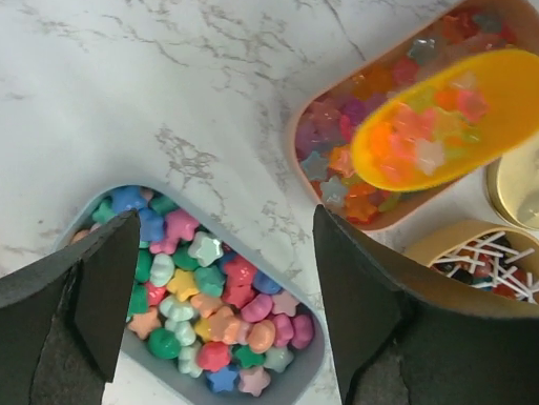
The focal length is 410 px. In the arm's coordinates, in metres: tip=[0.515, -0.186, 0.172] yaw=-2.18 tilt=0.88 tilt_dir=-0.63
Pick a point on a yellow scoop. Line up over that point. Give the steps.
Yellow scoop: pixel (519, 83)
Where the gripper would land: (222, 191)
Offset right in the picture ~ 0.170 m
Offset up in the picture ~ 0.065 m
Picture right, in the arm's axes = (cos(yaw), sin(yaw)) = (cos(-2.18), sin(-2.18)) = (-0.572, -0.820)
Picture up, in the arm's axes = (-sin(yaw), cos(yaw)) = (0.820, -0.572)
Move = offset right * picture right + offset up * picture up = 0.170 * (-0.572, -0.820) + 0.065 * (0.820, -0.572) = (-0.044, -0.177) m
Goal = tip + move = (0.515, -0.186) + (-0.044, -0.177) = (0.471, -0.363) m
Distance to move = sqrt((-0.044)**2 + (-0.177)**2) = 0.182 m
Lined up already (within 0.02 m)? 0.182 >= 0.02, so no
